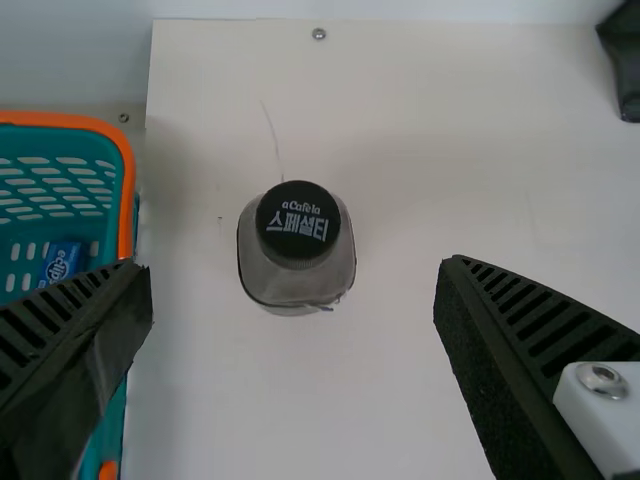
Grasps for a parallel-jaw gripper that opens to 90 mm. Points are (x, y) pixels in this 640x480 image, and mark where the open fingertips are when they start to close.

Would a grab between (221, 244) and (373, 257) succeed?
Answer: Yes

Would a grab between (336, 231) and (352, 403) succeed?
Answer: No

